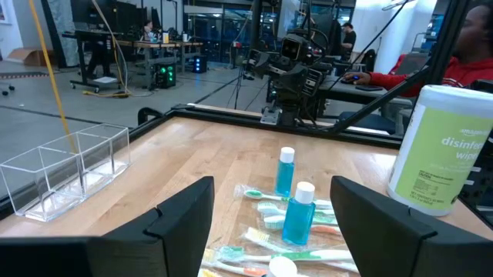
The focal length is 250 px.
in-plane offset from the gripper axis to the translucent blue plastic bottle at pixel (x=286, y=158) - 5.2 centimeters right / 11.3 centimeters down.
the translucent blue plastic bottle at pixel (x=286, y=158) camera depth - 41.2 centimeters.
